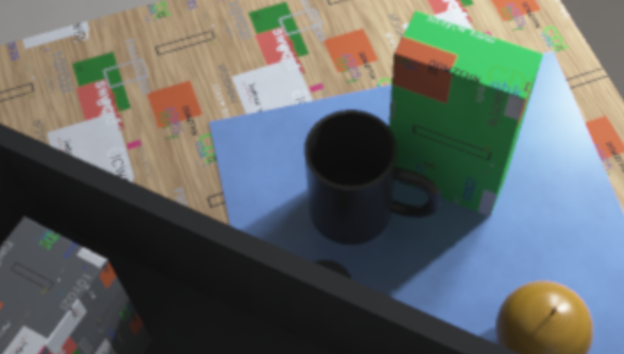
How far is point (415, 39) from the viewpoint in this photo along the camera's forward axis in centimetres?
59.7

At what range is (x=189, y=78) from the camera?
2.598 ft

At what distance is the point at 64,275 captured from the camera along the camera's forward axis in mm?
548

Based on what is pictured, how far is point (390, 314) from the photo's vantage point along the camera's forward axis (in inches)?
21.91

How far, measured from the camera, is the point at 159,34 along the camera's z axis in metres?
0.82

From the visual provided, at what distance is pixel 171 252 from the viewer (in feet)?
2.12

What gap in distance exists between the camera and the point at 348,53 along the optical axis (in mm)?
799

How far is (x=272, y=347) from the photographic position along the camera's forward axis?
67.1 centimetres
